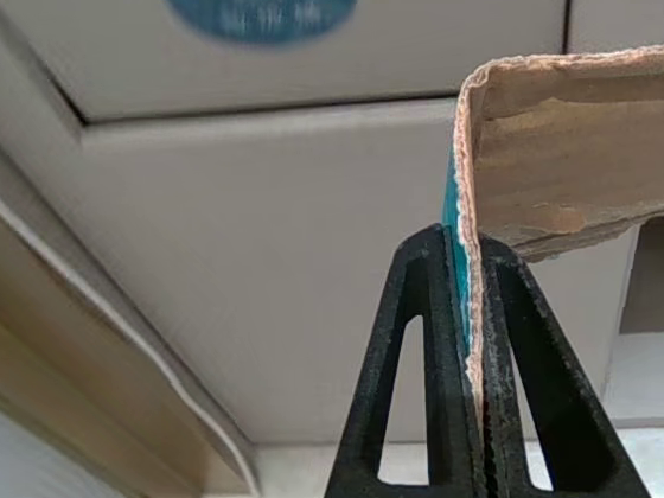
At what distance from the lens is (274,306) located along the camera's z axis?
657 millimetres

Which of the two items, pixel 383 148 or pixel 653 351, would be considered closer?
pixel 383 148

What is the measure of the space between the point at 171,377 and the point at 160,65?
1.189ft

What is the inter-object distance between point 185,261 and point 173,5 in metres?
0.24

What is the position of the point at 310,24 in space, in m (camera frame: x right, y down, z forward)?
(-0.011, -0.118, 0.413)

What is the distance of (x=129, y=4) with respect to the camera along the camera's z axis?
1.345 ft

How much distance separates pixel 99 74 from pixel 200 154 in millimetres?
76

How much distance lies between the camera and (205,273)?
0.62 metres

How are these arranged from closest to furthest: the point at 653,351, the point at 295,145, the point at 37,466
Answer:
the point at 295,145, the point at 37,466, the point at 653,351

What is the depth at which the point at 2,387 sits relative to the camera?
0.63m

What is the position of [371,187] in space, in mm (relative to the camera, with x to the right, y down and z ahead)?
(27, -40, 508)

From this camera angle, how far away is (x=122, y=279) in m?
0.64

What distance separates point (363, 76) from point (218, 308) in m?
0.29

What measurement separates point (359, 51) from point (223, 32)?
7.4 centimetres

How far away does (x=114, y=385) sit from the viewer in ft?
2.37

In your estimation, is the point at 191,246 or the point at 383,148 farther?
the point at 191,246

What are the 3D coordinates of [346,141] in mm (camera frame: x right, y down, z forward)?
(9, -65, 472)

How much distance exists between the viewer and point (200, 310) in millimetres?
674

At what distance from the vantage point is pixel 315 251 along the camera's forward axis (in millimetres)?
580

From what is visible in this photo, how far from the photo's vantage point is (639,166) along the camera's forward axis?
0.13m

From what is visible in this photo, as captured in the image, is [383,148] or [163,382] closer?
[383,148]

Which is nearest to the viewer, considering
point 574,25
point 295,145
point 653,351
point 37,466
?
point 574,25

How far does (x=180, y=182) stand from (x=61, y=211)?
0.10 metres
